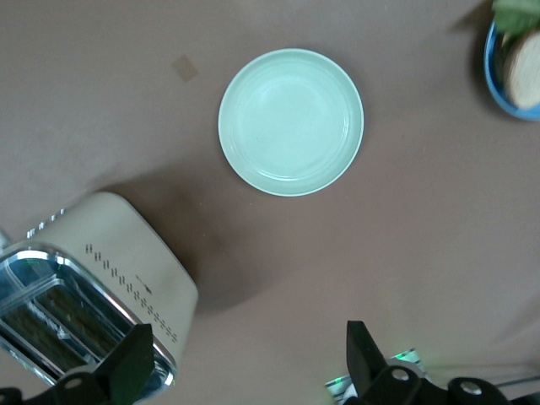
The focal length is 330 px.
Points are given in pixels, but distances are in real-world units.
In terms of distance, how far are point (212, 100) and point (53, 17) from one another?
0.711ft

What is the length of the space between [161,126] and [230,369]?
1.592ft

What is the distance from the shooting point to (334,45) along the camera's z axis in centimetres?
43.2

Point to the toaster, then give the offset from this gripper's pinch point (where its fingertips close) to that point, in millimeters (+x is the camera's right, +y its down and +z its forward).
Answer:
(93, 287), offset (-185, 26, 189)

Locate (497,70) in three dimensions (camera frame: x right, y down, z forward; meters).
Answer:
(0.303, -0.183, 0.437)

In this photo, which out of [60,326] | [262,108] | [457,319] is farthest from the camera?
[457,319]

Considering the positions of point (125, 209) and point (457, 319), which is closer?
point (125, 209)

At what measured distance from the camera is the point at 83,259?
0.36 metres

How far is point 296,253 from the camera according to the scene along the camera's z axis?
0.55m

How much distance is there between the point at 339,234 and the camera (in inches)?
21.36

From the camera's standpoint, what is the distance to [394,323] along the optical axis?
2.038 ft

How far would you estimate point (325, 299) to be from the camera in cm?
59.3

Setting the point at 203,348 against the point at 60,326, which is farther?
the point at 203,348

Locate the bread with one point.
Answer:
(526,67)

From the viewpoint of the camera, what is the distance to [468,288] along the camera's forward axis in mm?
595

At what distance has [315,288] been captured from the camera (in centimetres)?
58.3

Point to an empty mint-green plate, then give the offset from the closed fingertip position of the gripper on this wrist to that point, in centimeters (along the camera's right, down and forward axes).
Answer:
(292, 122), offset (3.8, -18.0, 29.8)

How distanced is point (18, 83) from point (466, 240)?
0.72 meters

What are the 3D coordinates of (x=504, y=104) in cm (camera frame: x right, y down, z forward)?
(32.2, -14.2, 45.0)

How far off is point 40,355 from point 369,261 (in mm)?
484
